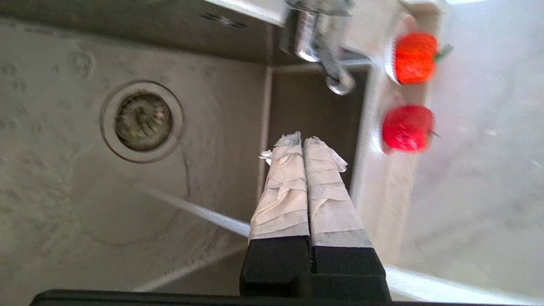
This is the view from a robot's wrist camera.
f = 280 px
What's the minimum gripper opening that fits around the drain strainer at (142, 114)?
Around 0.105 m.

